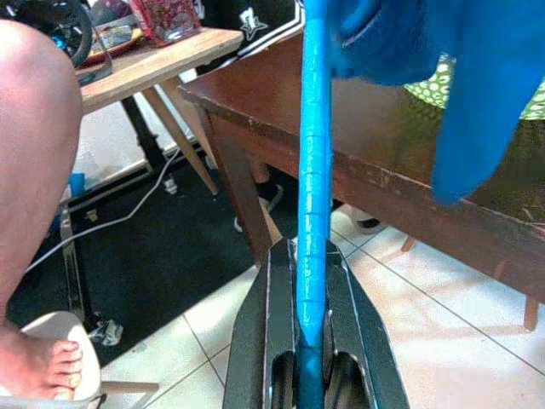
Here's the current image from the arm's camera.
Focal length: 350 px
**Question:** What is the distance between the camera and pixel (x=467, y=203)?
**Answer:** 0.214 m

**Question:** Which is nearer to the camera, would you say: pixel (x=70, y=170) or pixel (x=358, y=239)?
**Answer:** pixel (x=70, y=170)

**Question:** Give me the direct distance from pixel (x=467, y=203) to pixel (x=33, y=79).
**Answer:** 0.467 m

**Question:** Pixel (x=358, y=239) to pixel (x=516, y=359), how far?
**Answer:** 0.505 m

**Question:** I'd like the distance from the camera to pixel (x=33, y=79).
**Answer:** 0.405 m

